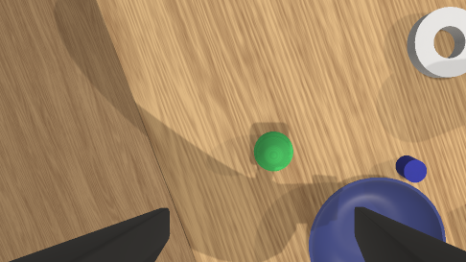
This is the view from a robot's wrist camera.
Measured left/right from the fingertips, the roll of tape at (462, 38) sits 193 mm to the right.
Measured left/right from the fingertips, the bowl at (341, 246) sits 75 mm to the right.
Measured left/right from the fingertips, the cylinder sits 141 mm to the right.
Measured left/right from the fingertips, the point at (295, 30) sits 25 mm to the right.
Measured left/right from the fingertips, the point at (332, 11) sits 63 mm to the right.
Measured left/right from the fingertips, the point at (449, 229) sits 194 mm to the right.
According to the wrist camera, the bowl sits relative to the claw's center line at 101 mm down.
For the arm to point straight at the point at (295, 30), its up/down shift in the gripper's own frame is 131 mm up.
